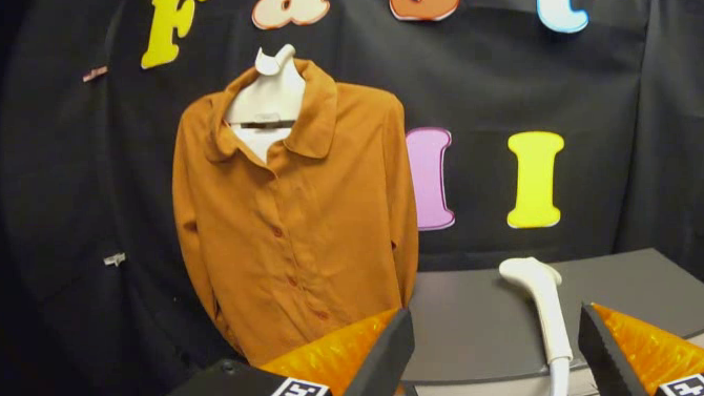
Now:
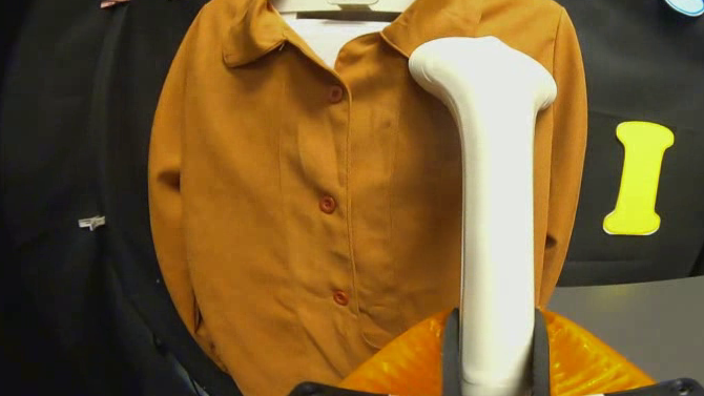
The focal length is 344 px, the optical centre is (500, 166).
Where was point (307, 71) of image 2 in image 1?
[252, 165]
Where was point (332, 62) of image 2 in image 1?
[264, 158]
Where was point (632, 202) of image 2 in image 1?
[530, 200]
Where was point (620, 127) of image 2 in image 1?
[511, 140]
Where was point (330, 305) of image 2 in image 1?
[289, 287]
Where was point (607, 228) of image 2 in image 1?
[511, 223]
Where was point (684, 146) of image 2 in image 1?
[577, 147]
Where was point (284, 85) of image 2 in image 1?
[243, 172]
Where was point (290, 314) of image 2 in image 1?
[270, 295]
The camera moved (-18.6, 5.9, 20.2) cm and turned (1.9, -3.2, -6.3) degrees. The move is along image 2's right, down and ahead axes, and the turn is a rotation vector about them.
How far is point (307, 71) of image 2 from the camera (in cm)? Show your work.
Same point in image 1: (252, 165)
Lens distortion: too large to triangulate
Estimated depth ≈ 23.8 cm
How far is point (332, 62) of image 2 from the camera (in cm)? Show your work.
Same point in image 1: (264, 158)
Lens distortion: too large to triangulate
Estimated depth ≈ 24.1 cm
